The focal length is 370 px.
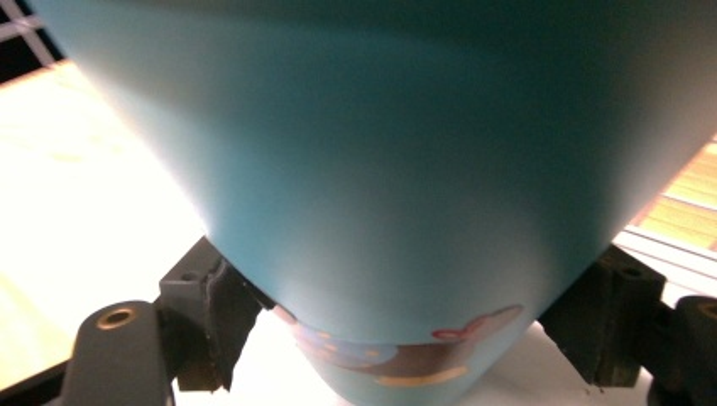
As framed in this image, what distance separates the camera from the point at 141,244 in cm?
20.2

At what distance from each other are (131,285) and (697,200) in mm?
315

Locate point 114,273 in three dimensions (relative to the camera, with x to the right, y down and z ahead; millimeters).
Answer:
(-126, 37, 189)

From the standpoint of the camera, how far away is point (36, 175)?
25.6cm

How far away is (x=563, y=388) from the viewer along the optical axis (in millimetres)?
142

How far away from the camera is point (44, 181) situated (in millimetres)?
251

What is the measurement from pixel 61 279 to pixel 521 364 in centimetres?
22.6

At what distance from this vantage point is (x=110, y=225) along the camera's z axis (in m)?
0.214

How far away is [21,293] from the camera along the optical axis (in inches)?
7.27

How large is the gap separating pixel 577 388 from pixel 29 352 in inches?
9.14

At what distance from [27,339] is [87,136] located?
0.588 ft

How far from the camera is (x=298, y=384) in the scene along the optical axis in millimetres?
145

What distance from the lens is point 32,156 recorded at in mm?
273

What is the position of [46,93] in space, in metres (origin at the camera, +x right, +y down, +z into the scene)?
(-0.293, -0.102, 0.344)

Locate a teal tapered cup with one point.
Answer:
(372, 170)

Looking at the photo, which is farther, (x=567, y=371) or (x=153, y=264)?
(x=153, y=264)
